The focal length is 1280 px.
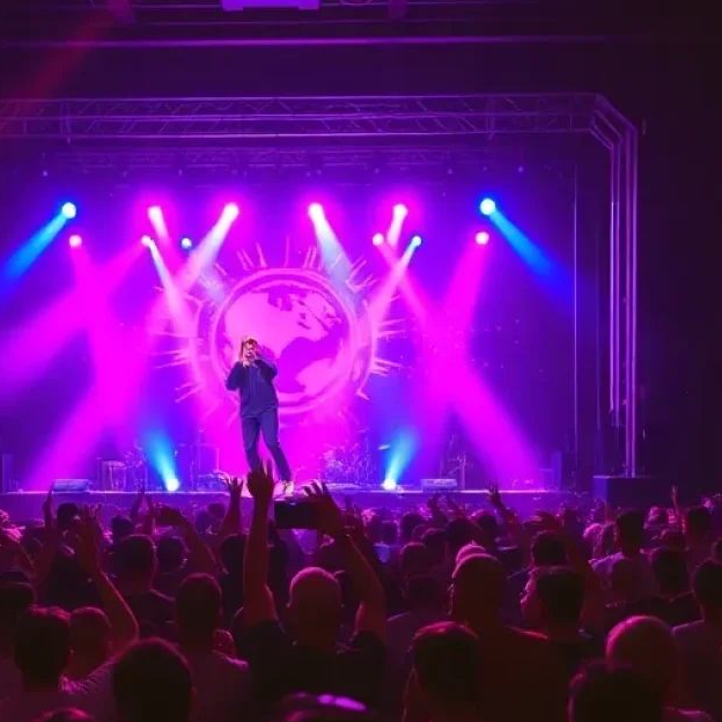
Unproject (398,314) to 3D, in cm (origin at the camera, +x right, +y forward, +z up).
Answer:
(51, 1760, 64)

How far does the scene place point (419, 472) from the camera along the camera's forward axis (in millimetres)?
17371

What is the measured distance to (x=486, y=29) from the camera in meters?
12.1

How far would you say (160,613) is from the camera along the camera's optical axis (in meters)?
4.07

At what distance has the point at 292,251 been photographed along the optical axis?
17.6 metres

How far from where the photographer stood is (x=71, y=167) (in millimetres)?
16564

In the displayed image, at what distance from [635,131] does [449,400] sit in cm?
536

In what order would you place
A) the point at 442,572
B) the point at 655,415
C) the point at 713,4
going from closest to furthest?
1. the point at 442,572
2. the point at 713,4
3. the point at 655,415

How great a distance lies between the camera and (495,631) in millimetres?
3241

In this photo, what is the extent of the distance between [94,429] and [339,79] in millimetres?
6989

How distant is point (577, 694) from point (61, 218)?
15874mm

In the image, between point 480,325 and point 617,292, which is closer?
point 617,292

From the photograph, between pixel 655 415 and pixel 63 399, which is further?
pixel 63 399

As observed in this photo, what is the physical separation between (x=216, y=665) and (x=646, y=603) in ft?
5.38

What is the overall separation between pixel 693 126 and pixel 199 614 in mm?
11632

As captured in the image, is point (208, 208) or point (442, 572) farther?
point (208, 208)

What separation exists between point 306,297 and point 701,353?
5.43m

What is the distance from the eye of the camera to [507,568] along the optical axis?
5.37m

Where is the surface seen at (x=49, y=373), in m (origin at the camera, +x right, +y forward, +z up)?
(-4.24, 17.27, -0.16)

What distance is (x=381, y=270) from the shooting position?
57.7 feet

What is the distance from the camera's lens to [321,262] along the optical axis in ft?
57.8

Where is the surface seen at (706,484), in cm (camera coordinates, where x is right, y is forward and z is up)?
(377, 1428, -135)

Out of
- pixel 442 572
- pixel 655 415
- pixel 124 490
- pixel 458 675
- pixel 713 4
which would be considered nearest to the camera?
pixel 458 675
